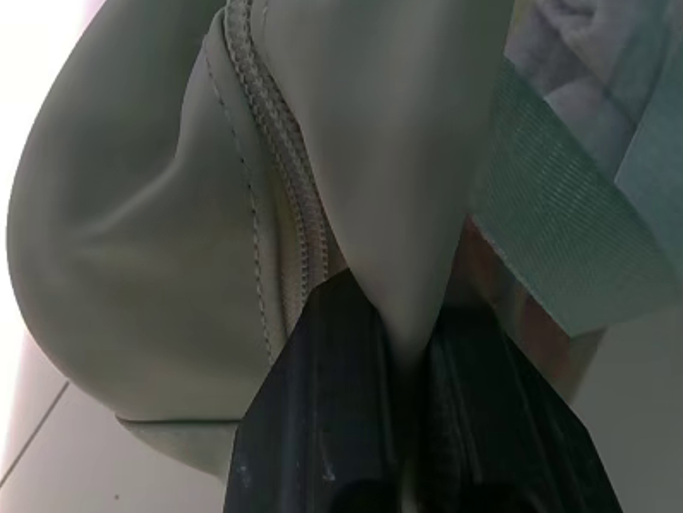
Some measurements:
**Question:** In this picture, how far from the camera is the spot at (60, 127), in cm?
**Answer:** 10.3 centimetres

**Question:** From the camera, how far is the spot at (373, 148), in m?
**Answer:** 0.077 metres

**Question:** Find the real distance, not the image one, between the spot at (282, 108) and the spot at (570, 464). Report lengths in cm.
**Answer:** 5.4 centimetres

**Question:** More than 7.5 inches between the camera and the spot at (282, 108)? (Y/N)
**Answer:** N

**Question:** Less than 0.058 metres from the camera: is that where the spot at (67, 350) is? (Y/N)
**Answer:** N

